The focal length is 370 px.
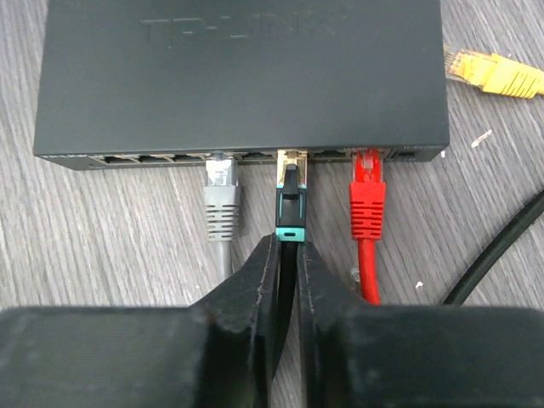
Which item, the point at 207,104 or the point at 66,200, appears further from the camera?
the point at 66,200

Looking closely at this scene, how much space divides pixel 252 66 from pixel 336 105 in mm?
36

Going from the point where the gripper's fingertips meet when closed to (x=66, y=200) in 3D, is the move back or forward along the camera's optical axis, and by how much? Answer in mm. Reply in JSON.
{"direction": "forward", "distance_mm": 22}

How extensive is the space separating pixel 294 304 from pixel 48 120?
12.2cm

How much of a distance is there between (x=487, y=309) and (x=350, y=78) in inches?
4.66

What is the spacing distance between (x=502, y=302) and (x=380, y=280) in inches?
1.93

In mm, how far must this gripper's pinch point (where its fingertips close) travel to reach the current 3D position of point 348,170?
42

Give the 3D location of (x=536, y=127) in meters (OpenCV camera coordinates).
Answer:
(0.112, -0.033, 0.147)

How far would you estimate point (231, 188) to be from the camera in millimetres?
144

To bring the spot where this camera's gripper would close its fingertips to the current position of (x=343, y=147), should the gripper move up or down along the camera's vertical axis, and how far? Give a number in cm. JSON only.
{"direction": "up", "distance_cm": 3.8}

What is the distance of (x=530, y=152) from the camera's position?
5.76 inches

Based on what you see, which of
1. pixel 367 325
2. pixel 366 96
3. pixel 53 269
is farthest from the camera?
pixel 53 269

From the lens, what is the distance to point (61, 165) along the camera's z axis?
16.2 centimetres

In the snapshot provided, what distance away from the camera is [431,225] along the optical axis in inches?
5.82

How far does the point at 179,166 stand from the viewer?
16.4 centimetres

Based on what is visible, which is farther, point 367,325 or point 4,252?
point 4,252

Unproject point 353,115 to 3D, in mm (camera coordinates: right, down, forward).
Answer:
(30, -33, 135)

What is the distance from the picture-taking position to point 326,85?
0.14m

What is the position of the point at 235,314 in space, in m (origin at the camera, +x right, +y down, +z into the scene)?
(-0.007, 0.022, 0.074)

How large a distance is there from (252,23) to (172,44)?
0.03 m

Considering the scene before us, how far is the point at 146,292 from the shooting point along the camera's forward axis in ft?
0.53

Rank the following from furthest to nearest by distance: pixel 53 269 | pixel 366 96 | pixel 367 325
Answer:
pixel 53 269 → pixel 366 96 → pixel 367 325

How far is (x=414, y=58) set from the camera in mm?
134

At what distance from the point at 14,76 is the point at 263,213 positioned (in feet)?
0.46

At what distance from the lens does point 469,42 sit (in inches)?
6.15

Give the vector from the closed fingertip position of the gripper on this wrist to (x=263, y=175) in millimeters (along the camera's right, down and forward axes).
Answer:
(-10, -30, 11)
